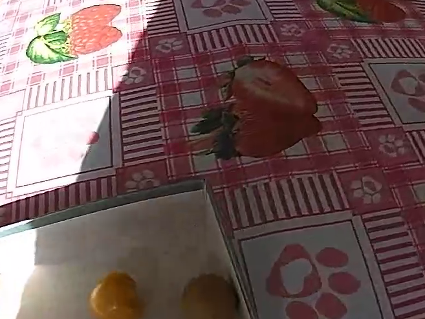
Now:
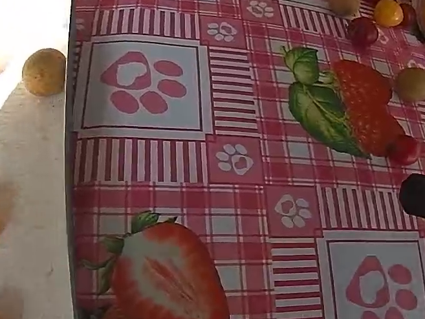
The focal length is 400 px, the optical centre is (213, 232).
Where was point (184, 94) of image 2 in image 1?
[358, 286]
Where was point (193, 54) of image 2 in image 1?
[350, 230]
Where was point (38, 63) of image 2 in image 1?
[203, 301]
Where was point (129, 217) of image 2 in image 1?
out of view
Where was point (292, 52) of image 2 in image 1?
out of view
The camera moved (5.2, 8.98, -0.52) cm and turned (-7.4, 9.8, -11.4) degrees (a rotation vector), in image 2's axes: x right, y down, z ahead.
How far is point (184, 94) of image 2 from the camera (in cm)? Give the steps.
Match in image 1: (358, 286)
Lens distortion: too large to triangulate
Depth ≈ 21.4 cm
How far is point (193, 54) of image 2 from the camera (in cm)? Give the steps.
Match in image 1: (350, 230)
Lens distortion: too large to triangulate
Depth ≈ 22.3 cm
